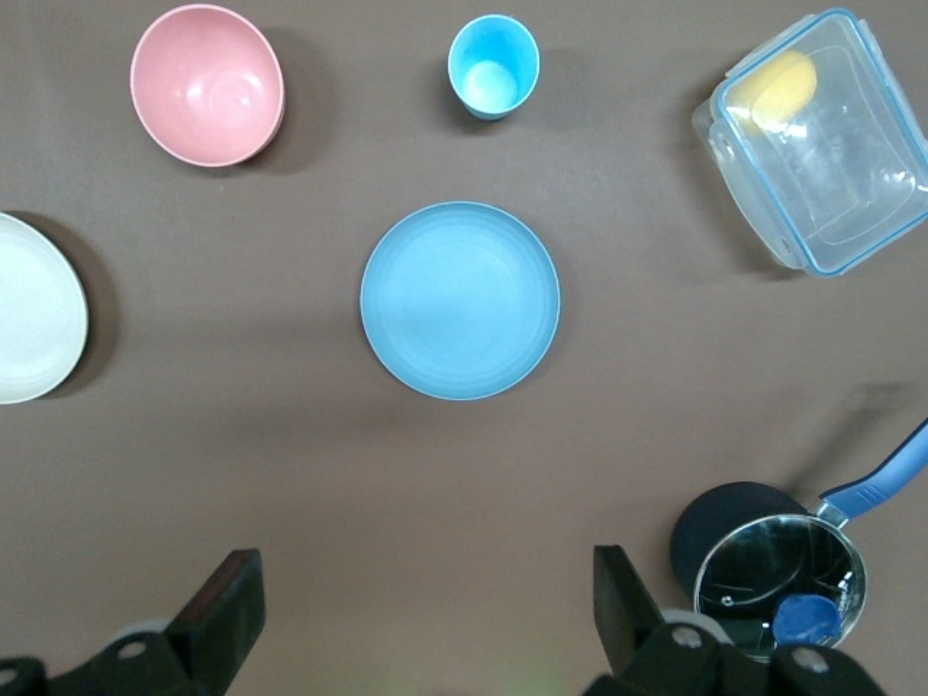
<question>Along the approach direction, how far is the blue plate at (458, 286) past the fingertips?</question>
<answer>Approx. 0.423 m.</answer>
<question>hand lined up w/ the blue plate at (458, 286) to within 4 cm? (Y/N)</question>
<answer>N.</answer>
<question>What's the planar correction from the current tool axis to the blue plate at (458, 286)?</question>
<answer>Right by 0.006 m and up by 0.077 m.</answer>
